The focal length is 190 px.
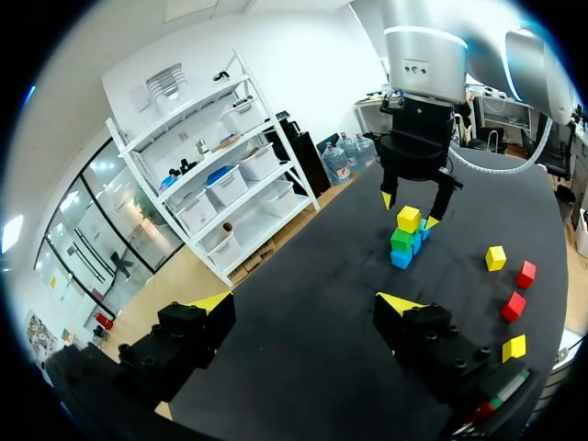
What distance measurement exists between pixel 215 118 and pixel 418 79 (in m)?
1.859

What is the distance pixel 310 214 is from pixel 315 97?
1482 millimetres

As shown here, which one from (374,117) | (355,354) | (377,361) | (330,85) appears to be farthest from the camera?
(374,117)

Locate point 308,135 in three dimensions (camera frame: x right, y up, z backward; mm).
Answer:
(53, 903, -1814)

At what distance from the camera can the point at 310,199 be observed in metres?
1.853

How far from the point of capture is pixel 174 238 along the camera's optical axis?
260.6 centimetres

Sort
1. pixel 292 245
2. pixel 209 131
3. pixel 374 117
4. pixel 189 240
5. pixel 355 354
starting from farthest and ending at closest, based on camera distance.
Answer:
pixel 374 117 → pixel 209 131 → pixel 189 240 → pixel 292 245 → pixel 355 354

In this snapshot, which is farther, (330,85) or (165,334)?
(330,85)

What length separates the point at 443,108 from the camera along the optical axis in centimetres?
14.0

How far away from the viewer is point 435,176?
0.671 ft

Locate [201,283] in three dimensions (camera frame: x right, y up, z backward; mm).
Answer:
(-1052, -610, -1749)

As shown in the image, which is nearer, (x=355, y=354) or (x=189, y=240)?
(x=355, y=354)

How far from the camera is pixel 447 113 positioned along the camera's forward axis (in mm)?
140

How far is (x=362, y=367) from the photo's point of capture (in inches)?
8.27

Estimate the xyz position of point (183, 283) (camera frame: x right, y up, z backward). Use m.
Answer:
(-1.409, -0.691, -1.890)

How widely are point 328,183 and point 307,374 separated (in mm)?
2024

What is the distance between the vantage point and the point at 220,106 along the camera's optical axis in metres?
1.452

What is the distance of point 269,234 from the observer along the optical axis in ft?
5.517

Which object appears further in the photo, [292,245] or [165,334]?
[292,245]

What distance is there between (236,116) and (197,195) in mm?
649

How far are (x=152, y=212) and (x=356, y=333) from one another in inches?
122.75

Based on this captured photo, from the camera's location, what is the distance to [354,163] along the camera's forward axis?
6.633 feet

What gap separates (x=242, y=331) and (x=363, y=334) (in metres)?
0.240
